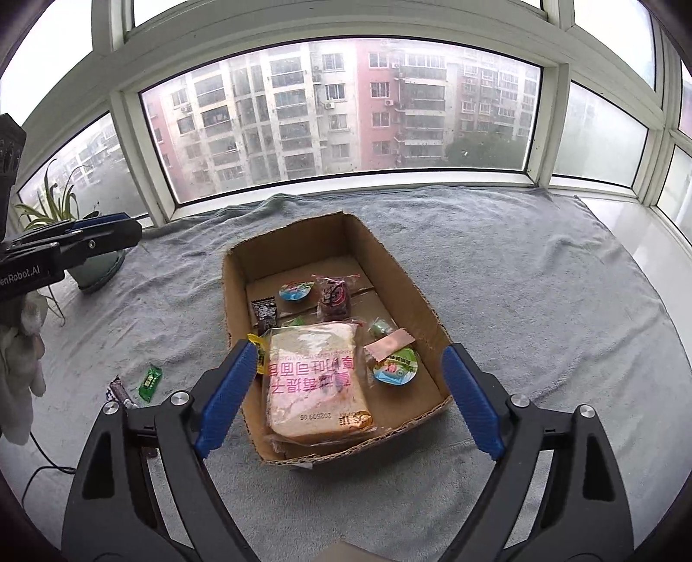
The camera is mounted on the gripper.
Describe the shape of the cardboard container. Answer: It is rectangular.
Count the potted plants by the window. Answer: There is one potted plant.
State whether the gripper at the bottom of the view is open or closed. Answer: The gripper is open.
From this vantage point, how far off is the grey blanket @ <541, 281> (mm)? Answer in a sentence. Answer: The depth of the grey blanket @ <541, 281> is 308 mm.
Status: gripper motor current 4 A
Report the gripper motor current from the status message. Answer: 4 A
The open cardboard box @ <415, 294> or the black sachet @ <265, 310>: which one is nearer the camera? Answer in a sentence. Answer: Comparing how far the open cardboard box @ <415, 294> and the black sachet @ <265, 310> are from the camera, the nearer is the open cardboard box.
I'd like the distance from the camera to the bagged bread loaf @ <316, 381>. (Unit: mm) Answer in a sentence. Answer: The camera is separated from the bagged bread loaf @ <316, 381> by 197 mm.
